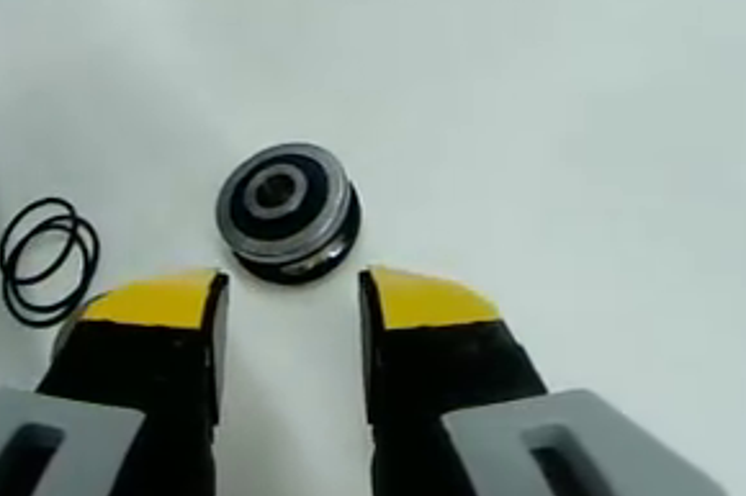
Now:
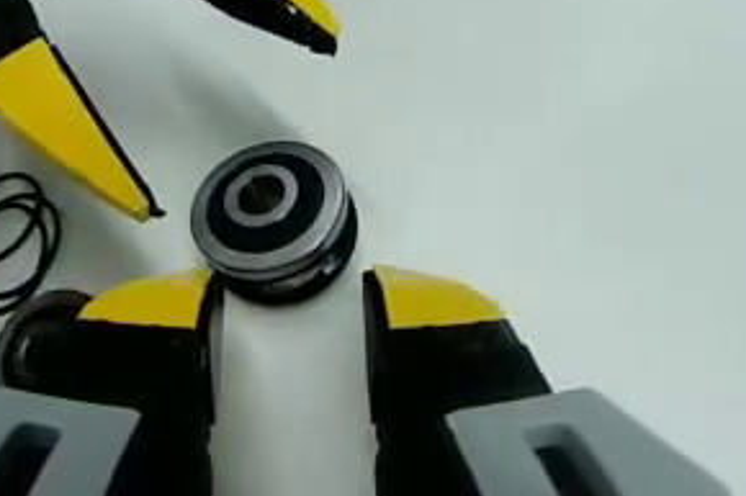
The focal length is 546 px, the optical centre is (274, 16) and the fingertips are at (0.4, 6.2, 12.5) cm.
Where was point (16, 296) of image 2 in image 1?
[64, 308]
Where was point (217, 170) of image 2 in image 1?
[237, 171]
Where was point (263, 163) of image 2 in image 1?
[277, 163]
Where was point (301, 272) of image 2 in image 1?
[313, 255]
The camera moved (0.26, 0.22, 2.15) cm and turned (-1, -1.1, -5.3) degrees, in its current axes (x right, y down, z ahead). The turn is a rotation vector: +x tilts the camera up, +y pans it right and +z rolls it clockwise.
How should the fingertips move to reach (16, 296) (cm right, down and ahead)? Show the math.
In image 1: (64, 308)
Lens distortion: too large to triangulate
Estimated depth ≈ 14.4 cm
Right of the camera ≈ -8.3 cm
Down from the camera ≈ 9.0 cm
Offset = (right, down, depth) − fingertips = (-8.3, 9.0, 14.4) − (0.4, 6.2, 12.5) = (-8.7, 2.8, 1.9) cm
Between the fingers? no
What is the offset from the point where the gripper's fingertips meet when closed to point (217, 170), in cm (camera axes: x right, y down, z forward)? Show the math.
In image 1: (237, 171)
Lens distortion: small
Corrected for the turn = (237, 171) rotated by (1, 1.1, 5.3) degrees = (234, 157)
Disparity in x = 234 − 217 = 17 px
Pixels from centre = 234 − 274 = -40 px
Depth = (focal length × move right − pixels from centre × move ahead) ÷ disparity = (546 × 0.26 − (-40) × 2.15) ÷ 17 = (141.96 − (-86)) ÷ 17 = 227.96 ÷ 17 = 13.4 cm
Right of the camera ≈ -1.5 cm
Down from the camera ≈ 3.9 cm
Offset = (right, down, depth) − fingertips = (-1.5, 3.9, 13.4) − (0.4, 6.2, 12.5) = (-1.9, -2.3, 0.9) cm
Between the fingers? no
